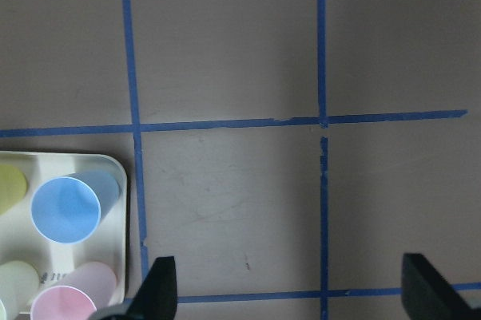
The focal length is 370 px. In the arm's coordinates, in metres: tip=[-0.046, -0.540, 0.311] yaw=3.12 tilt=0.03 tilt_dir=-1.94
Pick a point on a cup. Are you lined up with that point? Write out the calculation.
Cup: pixel (72, 203)
Spot straight below the gripper: (266, 154)
Gap right in the picture ~ -0.241 m
Gap up in the picture ~ -0.052 m
Picture right, in the arm's axes = (cos(yaw), sin(yaw)) = (cos(3.12), sin(3.12)) = (-1.000, 0.022)
Picture up, in the arm's axes = (-sin(yaw), cos(yaw)) = (-0.022, -1.000)
Move = gap right * picture right + gap up * picture up = -0.241 * (-1.000, 0.022) + (-0.052) * (-0.022, -1.000) = (0.242, 0.047) m
Target = tip + move = (-0.046, -0.540) + (0.242, 0.047) = (0.196, -0.493) m
Distance to move = sqrt(0.242**2 + 0.047**2) = 0.247 m
Lined up (within 0.02 m)? 0.247 >= 0.02, so no
